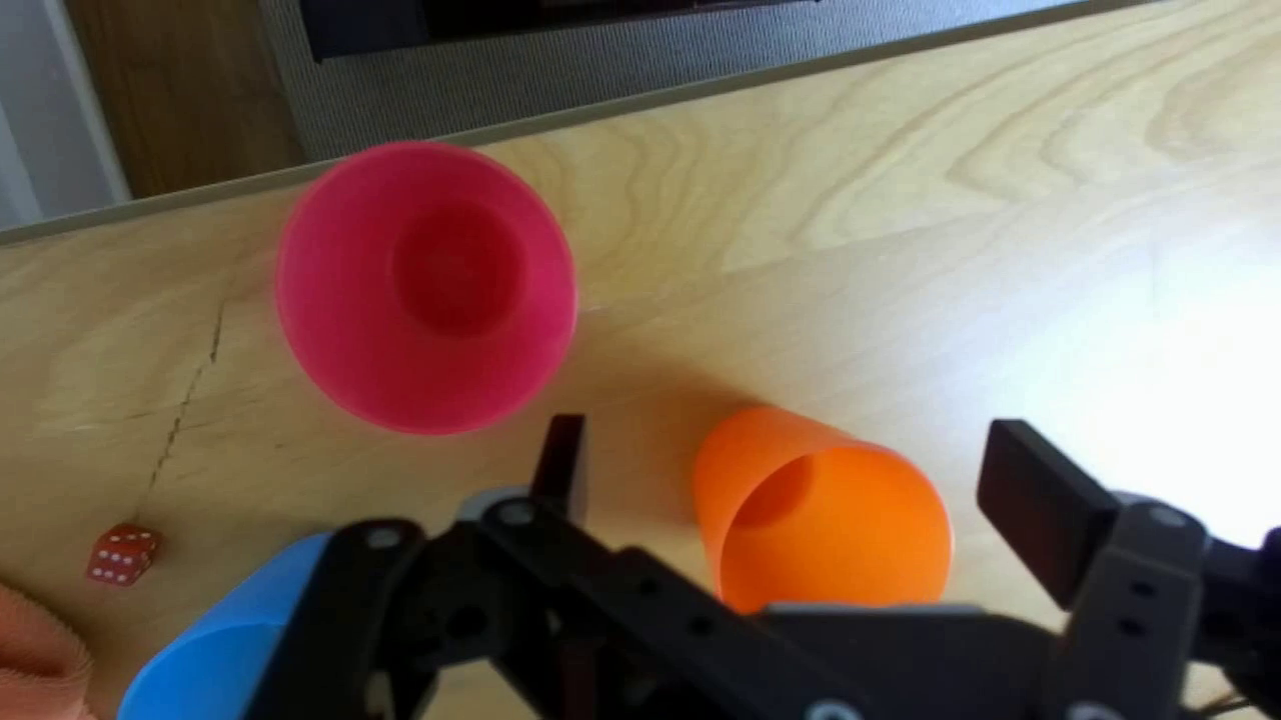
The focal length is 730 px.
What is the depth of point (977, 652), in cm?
8.8
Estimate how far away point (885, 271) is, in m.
0.296
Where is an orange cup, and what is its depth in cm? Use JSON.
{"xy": [831, 521], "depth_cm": 28.9}
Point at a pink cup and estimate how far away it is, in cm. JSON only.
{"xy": [335, 301], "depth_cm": 21.3}
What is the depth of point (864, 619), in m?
0.095
